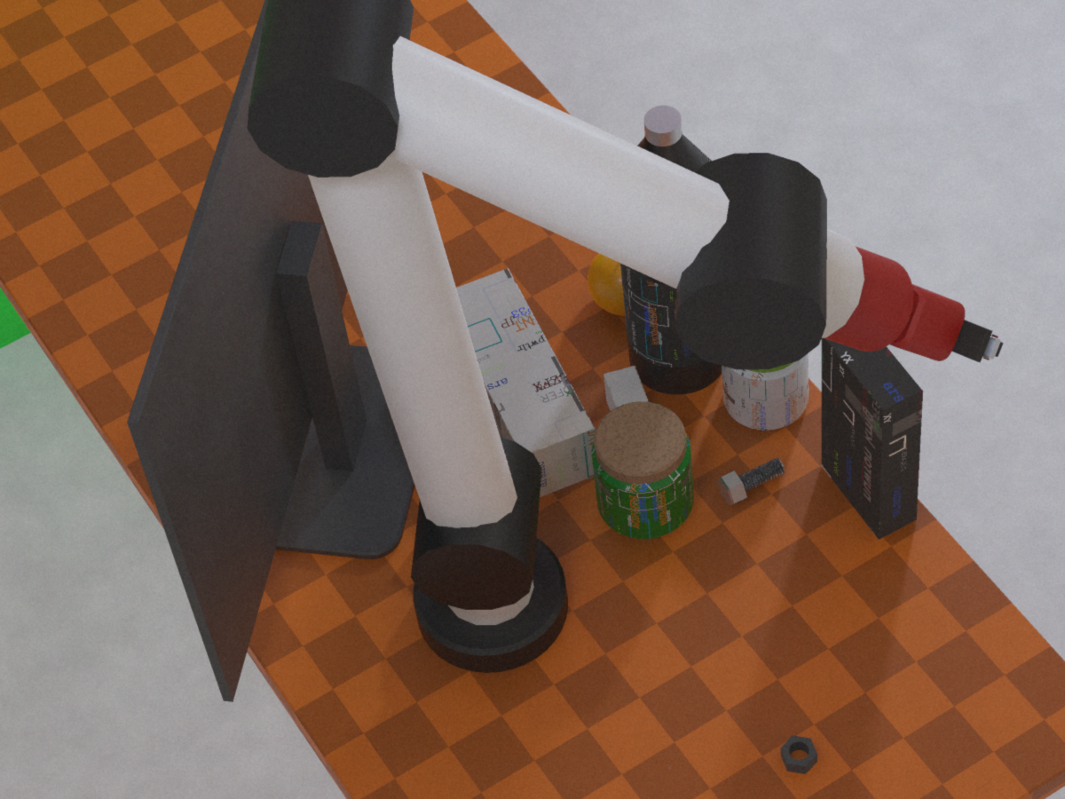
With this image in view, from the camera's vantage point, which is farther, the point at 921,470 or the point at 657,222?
the point at 921,470

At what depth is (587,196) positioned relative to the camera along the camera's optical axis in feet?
5.711

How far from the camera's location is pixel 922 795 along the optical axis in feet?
7.054

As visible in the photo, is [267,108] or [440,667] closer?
[267,108]

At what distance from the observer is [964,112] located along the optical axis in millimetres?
3764

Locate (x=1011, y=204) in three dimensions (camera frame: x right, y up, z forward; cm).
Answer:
(64.2, 26.1, 365.9)

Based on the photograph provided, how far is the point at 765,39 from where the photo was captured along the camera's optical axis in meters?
3.877

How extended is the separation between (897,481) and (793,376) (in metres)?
0.140

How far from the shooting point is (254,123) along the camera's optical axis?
1734 millimetres

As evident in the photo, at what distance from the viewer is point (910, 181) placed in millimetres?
3698

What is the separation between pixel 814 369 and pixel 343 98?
1883 mm

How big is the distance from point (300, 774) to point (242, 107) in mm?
1373

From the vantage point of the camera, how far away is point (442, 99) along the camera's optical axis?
1.733 m

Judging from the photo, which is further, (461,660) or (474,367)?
(461,660)

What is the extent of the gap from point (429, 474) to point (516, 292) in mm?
367

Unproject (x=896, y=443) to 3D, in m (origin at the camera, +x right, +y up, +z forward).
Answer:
(0.293, -0.035, 2.195)

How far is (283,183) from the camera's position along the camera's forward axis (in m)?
2.160
